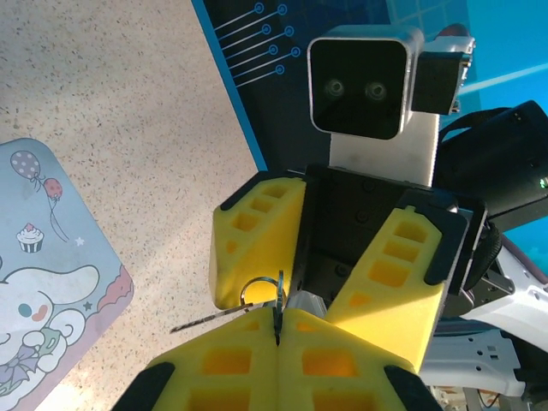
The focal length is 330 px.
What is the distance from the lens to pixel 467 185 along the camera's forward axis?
0.20 metres

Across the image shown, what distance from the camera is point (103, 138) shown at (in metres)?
0.34

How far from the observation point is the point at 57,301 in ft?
0.64

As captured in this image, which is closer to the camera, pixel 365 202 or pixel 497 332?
pixel 365 202

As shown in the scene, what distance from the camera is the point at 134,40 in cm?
41.3

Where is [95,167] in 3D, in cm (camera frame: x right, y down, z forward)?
(-17.5, -3.7, 32.6)

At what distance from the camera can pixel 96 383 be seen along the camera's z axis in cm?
28.2

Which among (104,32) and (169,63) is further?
(169,63)

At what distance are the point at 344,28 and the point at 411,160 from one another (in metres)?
0.07

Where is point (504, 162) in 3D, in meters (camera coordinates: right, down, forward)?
(0.130, -0.024, 0.186)

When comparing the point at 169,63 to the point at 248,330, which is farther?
the point at 169,63

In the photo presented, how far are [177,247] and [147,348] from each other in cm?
11.9

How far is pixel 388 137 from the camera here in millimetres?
146

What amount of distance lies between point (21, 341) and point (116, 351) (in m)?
0.14

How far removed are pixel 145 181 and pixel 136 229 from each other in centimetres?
6.1

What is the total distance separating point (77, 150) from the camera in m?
0.31

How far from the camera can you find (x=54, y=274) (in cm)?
19.7

